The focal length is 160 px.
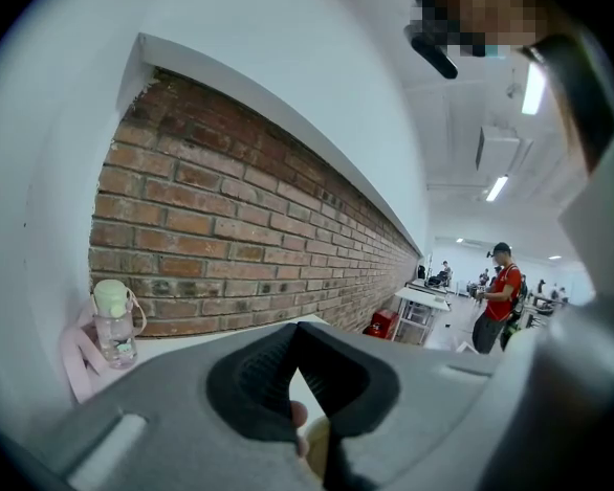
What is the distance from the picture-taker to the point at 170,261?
0.308m

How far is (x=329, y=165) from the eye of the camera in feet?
2.230

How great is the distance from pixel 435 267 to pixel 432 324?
361.2cm

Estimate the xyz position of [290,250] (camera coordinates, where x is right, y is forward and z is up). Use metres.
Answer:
(-0.061, 0.591, -0.020)

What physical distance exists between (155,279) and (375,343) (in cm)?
45.4

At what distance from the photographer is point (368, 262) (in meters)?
1.169

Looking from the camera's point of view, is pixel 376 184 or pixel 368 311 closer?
pixel 376 184

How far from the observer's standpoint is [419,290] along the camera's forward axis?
2.537 meters

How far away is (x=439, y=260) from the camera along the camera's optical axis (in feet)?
13.090

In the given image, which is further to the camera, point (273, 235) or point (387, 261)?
point (387, 261)

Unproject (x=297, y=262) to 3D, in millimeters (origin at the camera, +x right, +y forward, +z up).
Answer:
(-39, 622, -67)

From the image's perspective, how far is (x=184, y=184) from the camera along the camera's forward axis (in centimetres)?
31.0

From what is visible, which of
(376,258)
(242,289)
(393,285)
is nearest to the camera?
(242,289)

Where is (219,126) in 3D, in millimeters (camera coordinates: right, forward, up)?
(-234, 334, 329)

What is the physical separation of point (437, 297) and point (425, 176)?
2234 millimetres

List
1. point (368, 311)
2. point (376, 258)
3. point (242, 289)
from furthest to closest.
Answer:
point (368, 311), point (376, 258), point (242, 289)

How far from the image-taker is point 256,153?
42.9 centimetres

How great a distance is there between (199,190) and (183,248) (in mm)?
154

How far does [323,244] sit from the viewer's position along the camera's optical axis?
0.727 m

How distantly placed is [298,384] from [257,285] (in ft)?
1.047

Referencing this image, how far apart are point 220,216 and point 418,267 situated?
15.256ft

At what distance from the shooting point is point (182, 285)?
0.334m

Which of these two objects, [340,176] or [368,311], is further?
[368,311]
